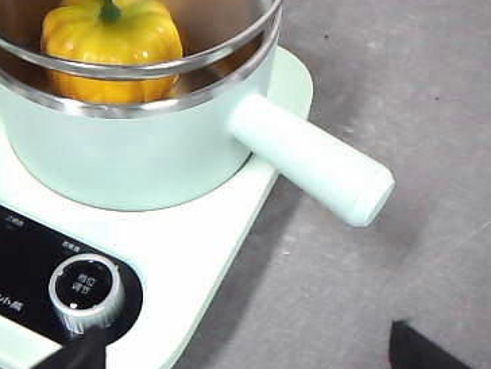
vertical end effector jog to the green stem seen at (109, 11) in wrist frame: 4.6 centimeters up.
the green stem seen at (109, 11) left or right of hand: Left.
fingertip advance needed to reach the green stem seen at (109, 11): 25.2 centimeters.
